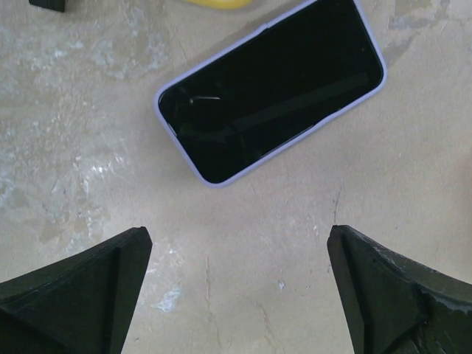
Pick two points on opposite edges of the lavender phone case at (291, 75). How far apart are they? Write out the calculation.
Real size ≈ 15.0 cm
Edges: (177, 146), (369, 27)
Apparent size = √((369 − 177)² + (146 − 27)²) = 226 px
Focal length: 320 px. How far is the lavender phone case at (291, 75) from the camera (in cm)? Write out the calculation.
Distance = focal length × real size / apparent size = 320 × 15.0 / 226 = 21.2 cm
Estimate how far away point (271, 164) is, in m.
0.230
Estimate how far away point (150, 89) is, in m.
0.206
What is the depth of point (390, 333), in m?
0.088
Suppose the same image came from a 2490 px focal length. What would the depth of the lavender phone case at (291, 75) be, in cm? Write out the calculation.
Distance = focal length × real size / apparent size = 2490 × 15.0 / 226 = 165.3 cm
